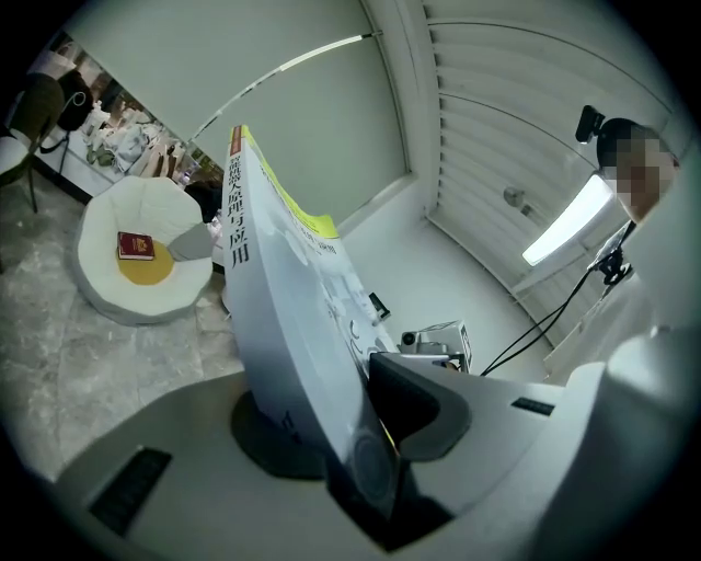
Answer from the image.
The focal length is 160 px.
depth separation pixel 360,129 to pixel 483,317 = 0.8 m.
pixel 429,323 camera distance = 2.3 m.
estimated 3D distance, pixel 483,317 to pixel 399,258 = 1.7 m.
